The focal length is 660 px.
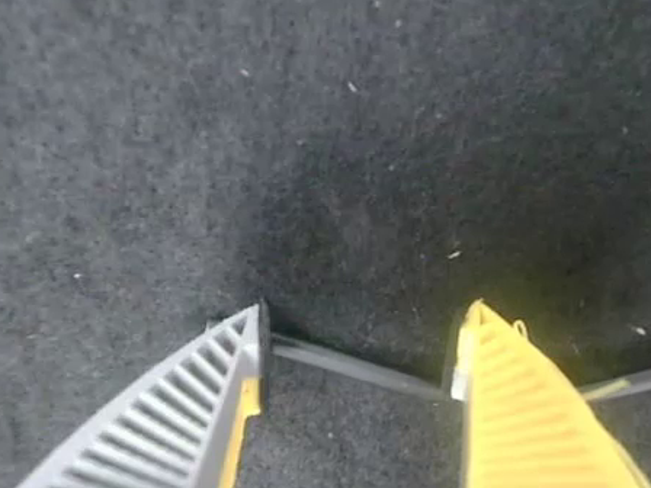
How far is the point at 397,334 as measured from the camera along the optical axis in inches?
5.23

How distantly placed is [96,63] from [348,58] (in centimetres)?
4.3

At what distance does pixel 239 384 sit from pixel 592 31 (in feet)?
0.263

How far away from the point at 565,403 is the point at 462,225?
39 mm

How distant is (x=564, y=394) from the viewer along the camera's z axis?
3.78 inches

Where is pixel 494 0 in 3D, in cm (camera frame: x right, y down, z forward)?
(2.7, -3.9, 10.6)

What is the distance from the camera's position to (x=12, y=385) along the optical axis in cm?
14.3

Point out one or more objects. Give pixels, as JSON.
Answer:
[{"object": "thin cable", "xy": [352, 371]}]

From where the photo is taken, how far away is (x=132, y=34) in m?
0.110

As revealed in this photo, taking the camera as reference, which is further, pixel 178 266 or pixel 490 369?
pixel 178 266

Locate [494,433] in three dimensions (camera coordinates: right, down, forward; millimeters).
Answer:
(23, 26, 90)

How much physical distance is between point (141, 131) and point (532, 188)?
0.071 meters

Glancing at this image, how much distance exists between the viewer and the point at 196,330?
135mm

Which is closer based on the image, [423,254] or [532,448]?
[532,448]

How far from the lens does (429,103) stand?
113 mm

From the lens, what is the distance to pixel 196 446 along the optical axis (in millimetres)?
89

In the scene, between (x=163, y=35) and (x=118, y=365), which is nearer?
(x=163, y=35)

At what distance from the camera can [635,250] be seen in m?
0.124
